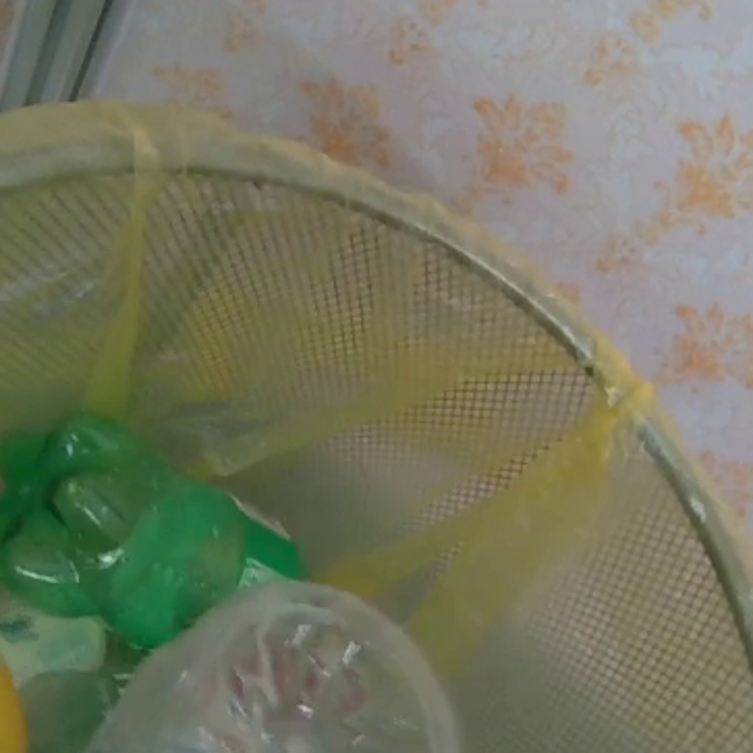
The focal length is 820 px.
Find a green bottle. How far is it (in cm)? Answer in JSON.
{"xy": [94, 530], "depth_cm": 25.9}
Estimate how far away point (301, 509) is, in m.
0.316
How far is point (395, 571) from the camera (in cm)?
31.2
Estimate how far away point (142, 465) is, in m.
0.273
